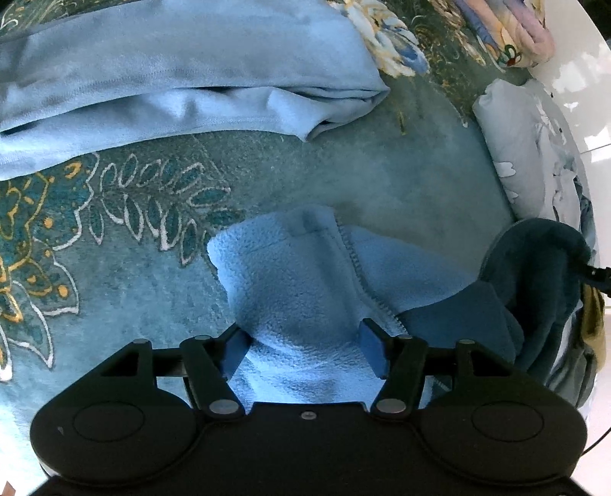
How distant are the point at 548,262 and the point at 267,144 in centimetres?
40.3

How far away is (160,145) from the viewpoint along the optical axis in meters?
0.16

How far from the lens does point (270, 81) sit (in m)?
0.17

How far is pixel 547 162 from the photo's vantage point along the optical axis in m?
0.36

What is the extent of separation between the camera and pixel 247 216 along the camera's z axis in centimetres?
18.2

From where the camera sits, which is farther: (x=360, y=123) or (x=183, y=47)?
(x=360, y=123)

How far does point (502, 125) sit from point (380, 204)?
0.890ft

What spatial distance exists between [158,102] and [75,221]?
0.09 meters

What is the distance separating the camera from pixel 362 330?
0.14 m

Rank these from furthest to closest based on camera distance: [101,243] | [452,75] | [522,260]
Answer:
1. [452,75]
2. [522,260]
3. [101,243]

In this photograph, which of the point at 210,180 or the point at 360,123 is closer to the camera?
the point at 210,180

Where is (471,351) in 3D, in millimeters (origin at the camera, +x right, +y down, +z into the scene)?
(57, 34, 85)

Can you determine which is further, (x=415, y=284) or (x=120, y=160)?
(x=415, y=284)

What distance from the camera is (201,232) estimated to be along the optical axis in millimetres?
166

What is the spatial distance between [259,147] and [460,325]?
195 millimetres

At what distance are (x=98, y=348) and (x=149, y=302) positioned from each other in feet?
0.14

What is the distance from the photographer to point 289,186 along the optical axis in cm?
20.0

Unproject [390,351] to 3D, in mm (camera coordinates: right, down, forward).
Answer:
(32, 38, 105)

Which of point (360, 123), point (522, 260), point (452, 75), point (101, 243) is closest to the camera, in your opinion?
point (101, 243)

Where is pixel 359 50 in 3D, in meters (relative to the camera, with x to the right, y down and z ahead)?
(0.045, -0.184, 0.206)

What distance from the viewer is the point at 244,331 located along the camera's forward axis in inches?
5.29

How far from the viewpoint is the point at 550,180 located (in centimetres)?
35.6

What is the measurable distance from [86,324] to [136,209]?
7.5 cm
